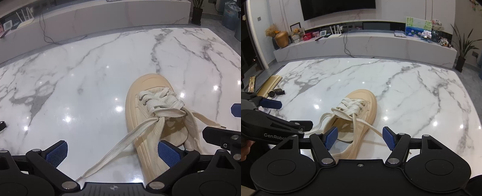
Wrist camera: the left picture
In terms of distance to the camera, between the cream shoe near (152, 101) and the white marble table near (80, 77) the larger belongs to the white marble table.
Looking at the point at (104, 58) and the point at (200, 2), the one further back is the point at (200, 2).
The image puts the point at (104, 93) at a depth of 36.2cm.
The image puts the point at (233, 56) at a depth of 45.3cm.
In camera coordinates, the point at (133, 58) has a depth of 44.6cm.
